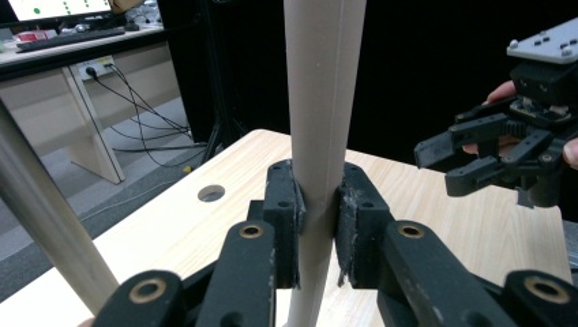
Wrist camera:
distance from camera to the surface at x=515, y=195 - 48.5 cm
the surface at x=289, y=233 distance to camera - 7.8 cm
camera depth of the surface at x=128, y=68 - 144.6 cm
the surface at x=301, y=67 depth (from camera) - 6.7 cm
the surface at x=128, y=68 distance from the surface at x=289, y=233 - 165.2 cm
